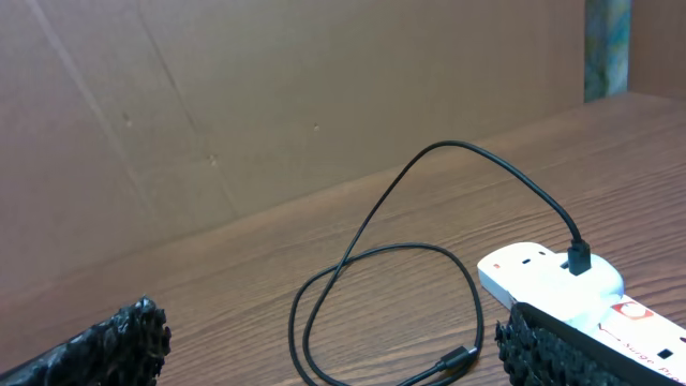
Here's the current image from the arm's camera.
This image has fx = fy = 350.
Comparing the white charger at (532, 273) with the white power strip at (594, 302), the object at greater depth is the white charger.
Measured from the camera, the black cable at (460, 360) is 26cm away.
